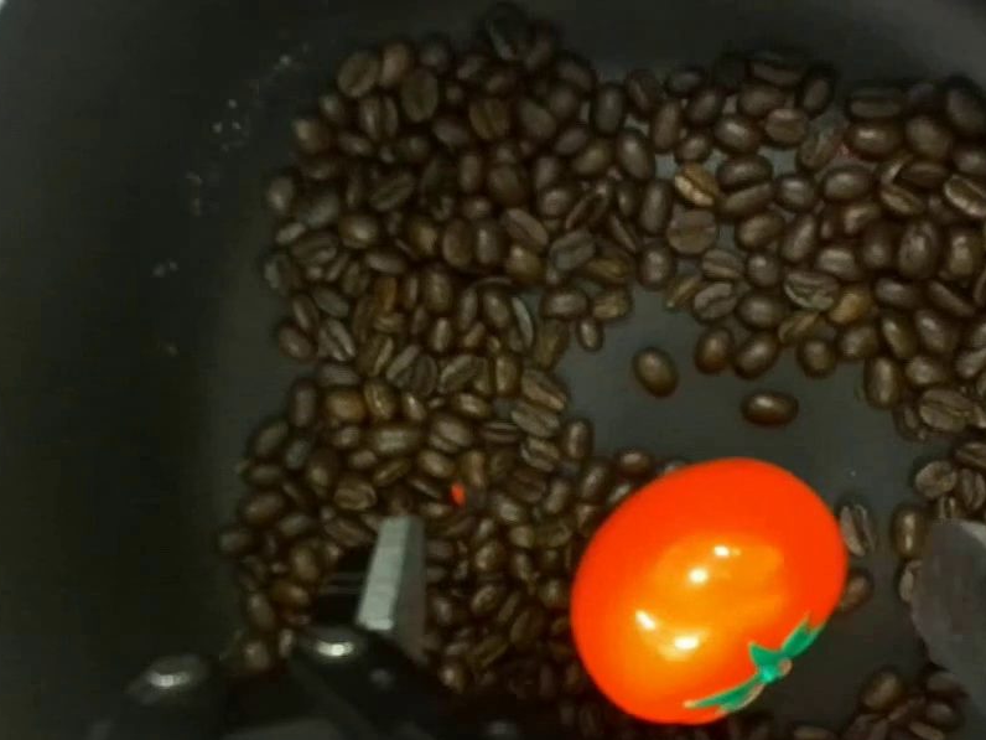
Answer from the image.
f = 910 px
1. what is distance of the black pot at (x=40, y=373) to the camera
0.168m
2. I'd like to know the width of the tomato at (x=695, y=547).
0.059m
3. What's the range from the camera to the tomato at (x=695, y=547)?
0.175m
